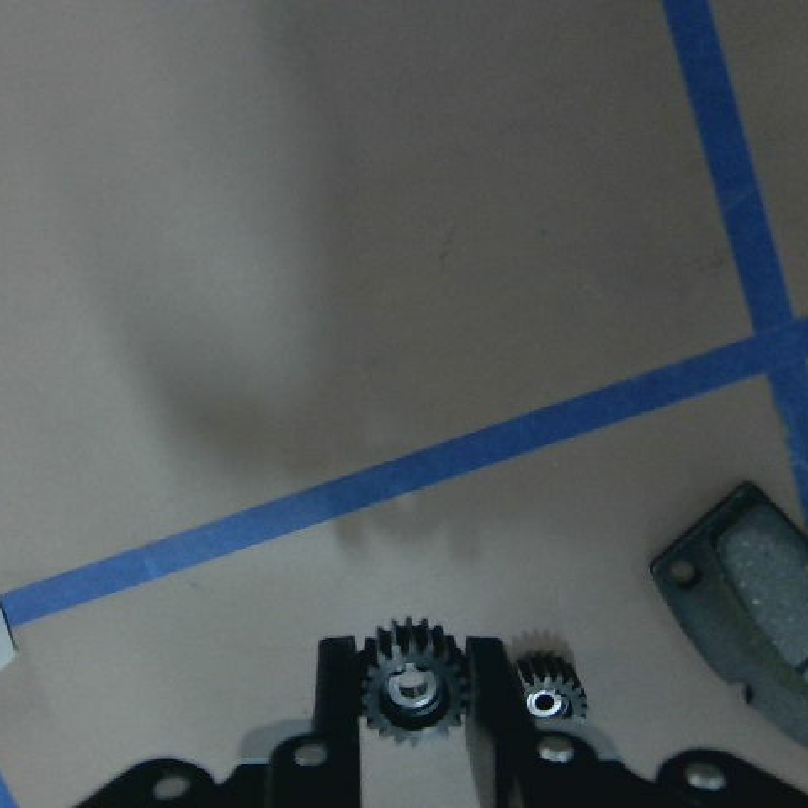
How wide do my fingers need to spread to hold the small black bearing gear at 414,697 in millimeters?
18
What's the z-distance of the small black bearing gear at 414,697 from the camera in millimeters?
146
